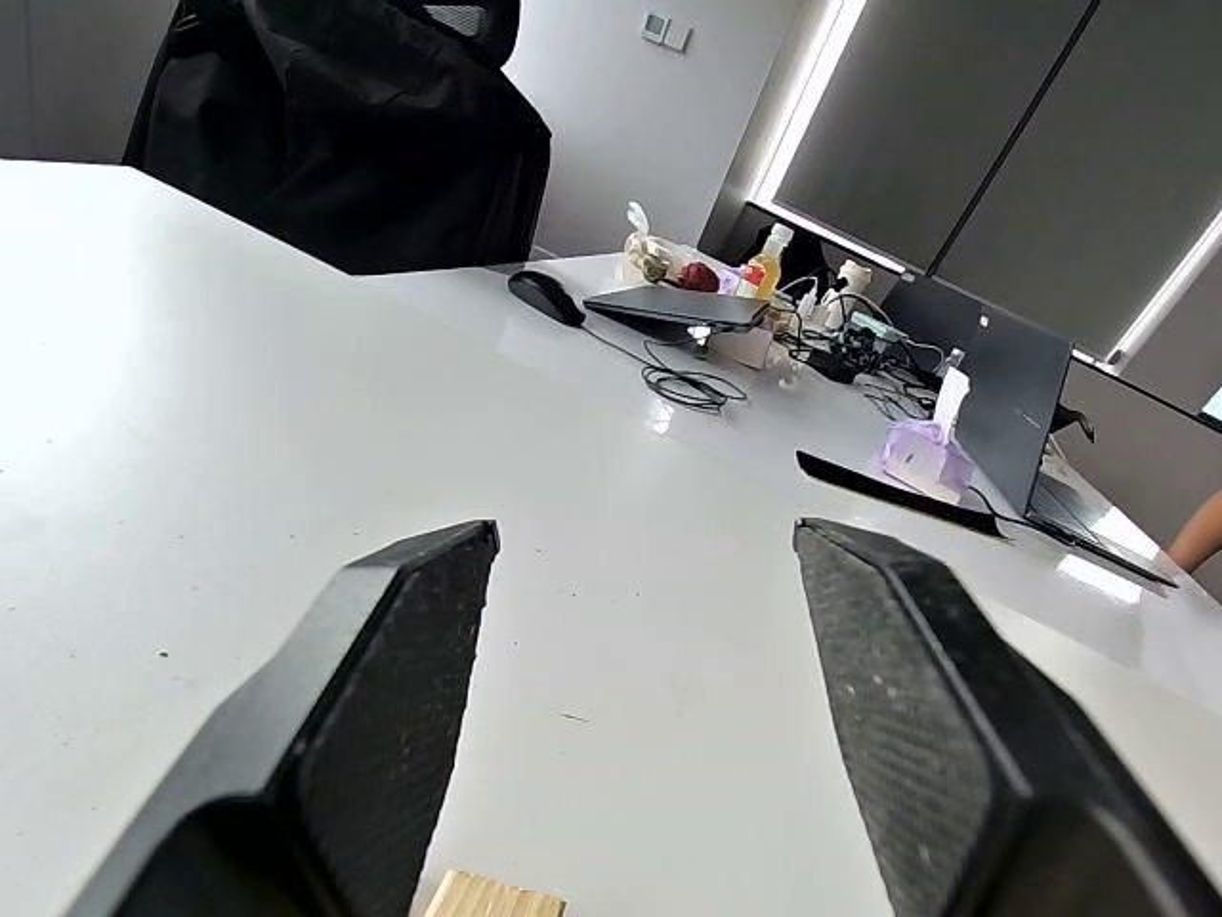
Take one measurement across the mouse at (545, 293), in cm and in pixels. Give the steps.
Actual span ~ 10.4 cm
Opposite edges: (514, 274), (585, 318)
Apparent span = sqrt((585 - 514)**2 + (318 - 274)**2) = 84 px
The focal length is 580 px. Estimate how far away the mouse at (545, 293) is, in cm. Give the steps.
Depth = focal length * actual span / apparent span = 580 * 10.4 / 84 = 71.8 cm
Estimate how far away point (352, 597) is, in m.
0.069
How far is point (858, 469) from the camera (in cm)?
69.7
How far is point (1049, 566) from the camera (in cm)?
67.7
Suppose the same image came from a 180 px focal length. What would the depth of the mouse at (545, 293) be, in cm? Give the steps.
Depth = focal length * actual span / apparent span = 180 * 10.4 / 84 = 22.3 cm
